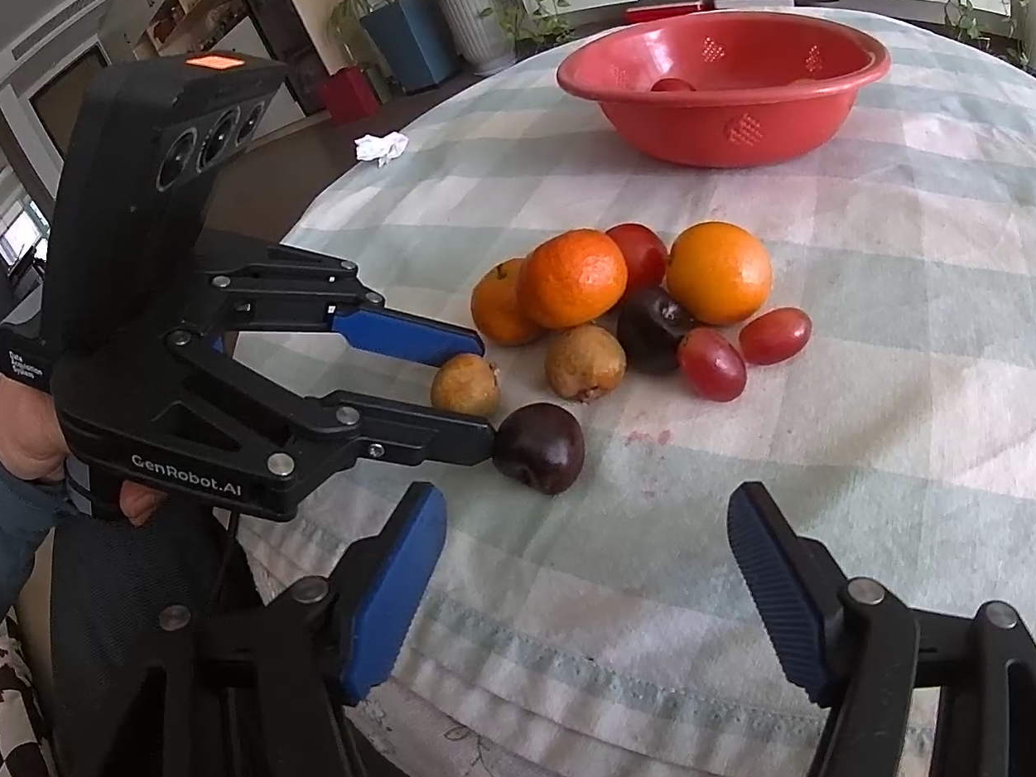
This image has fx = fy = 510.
Measured from the camera, the closer of the red bowl and the white tissue is the red bowl.
The orange at (716, 275) is approximately 1.5 inches in width.
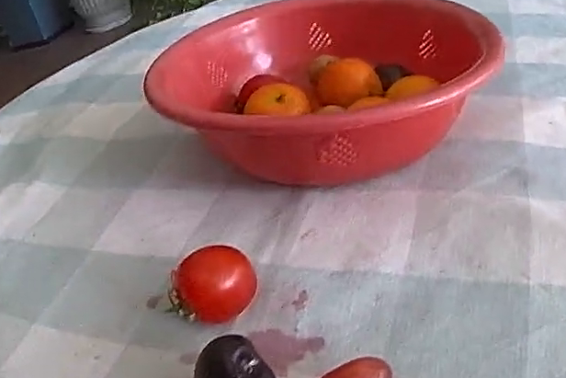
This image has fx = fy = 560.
Measured from the camera, the closer of the red bowl and the reddish stain at (290, 353) is the reddish stain.
The large red tomato at (213, 282) is approximately 1.3 inches in width.
